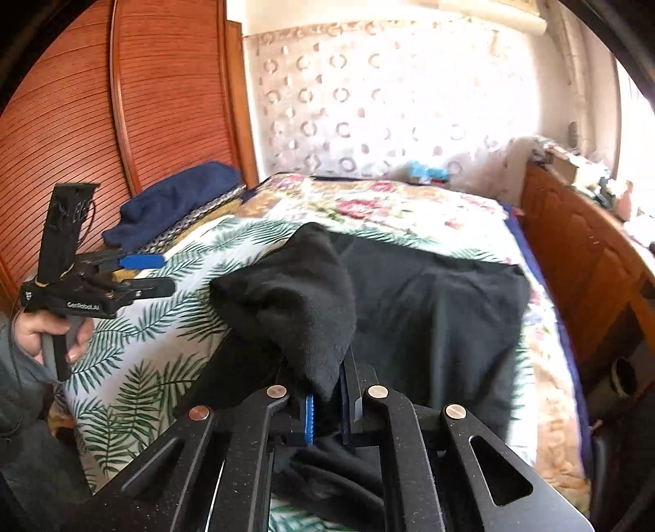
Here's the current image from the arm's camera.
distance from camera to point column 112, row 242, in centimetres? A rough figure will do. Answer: around 30 cm
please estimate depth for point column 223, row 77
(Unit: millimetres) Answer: around 935 mm
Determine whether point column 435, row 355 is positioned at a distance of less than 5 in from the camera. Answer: nope
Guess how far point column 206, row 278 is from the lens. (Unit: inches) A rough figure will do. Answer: around 13 in
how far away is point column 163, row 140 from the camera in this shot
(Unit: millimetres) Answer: around 778 mm
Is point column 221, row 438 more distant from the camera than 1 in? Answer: yep
